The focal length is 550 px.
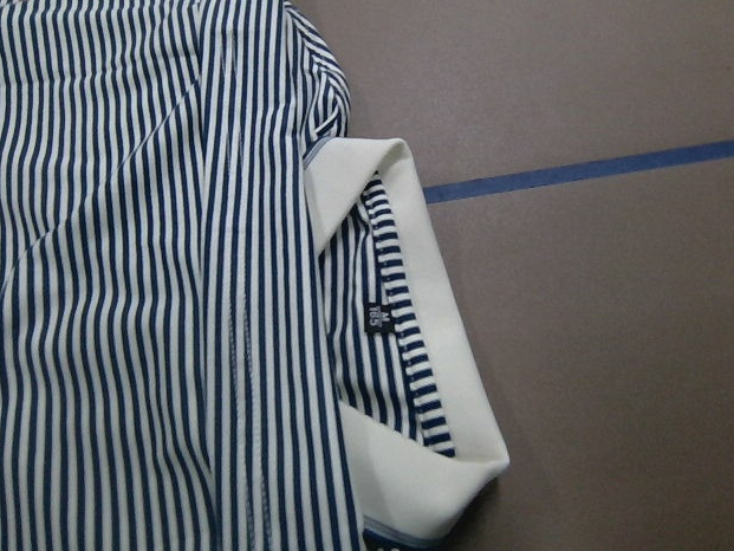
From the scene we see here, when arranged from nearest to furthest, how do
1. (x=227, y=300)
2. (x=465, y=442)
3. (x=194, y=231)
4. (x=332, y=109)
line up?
(x=465, y=442) < (x=227, y=300) < (x=194, y=231) < (x=332, y=109)

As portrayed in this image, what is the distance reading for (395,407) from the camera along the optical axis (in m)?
0.23

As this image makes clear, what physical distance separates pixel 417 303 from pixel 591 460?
95 mm

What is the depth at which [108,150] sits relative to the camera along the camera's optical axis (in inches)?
11.28

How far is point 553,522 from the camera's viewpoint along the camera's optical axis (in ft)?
0.70

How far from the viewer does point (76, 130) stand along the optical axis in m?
0.29

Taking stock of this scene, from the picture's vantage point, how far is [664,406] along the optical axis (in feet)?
0.76

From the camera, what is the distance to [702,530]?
0.694 ft

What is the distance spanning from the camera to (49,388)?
0.771ft

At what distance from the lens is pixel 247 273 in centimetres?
24.4

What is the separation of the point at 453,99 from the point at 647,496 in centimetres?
21.4

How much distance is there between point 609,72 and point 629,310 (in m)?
0.14

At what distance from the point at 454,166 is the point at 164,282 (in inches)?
6.11

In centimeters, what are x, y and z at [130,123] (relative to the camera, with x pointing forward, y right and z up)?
(29.3, -12.7, 8.2)

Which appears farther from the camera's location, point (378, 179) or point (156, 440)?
point (378, 179)

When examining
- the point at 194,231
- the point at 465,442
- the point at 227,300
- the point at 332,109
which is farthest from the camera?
the point at 332,109

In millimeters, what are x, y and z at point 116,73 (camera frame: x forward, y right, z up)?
(305, -141, 113)

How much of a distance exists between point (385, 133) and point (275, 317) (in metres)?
0.12

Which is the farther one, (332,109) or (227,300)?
(332,109)

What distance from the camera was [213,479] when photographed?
0.704 feet

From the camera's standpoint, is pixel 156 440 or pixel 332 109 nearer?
pixel 156 440

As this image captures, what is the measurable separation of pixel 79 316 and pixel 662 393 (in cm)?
25.8

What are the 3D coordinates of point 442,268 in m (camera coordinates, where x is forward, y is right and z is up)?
(0.250, 0.035, 0.003)
